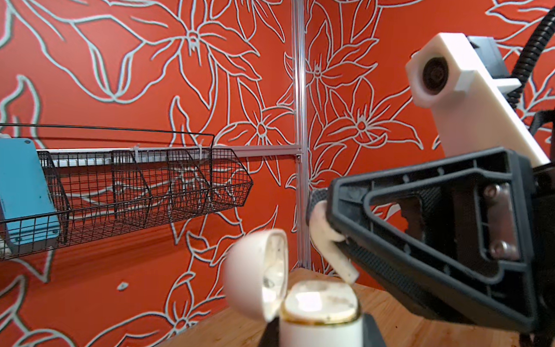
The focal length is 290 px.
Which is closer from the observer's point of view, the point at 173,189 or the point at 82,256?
the point at 82,256

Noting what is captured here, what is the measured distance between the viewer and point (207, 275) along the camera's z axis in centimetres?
81.2

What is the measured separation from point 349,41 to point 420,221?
0.89 metres

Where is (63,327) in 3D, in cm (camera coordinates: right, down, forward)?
(-38.1, 26.1, 60.0)

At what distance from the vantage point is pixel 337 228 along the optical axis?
0.10 m

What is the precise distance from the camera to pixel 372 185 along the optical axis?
0.11 metres

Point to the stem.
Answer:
(345, 265)

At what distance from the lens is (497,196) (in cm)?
10.5

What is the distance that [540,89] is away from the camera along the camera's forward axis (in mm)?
581

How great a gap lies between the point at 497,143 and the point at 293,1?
1040 millimetres

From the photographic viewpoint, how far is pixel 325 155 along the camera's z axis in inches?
39.48

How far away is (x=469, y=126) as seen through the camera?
14.7 cm

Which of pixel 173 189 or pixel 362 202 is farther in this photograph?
pixel 173 189

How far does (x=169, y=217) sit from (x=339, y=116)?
1.939 feet

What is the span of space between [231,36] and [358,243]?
0.84 metres

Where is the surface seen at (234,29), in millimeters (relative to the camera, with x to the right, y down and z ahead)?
(-114, -383, 840)

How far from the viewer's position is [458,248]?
11.3cm

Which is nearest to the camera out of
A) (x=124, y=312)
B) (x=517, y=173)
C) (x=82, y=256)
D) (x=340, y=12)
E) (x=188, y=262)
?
(x=517, y=173)
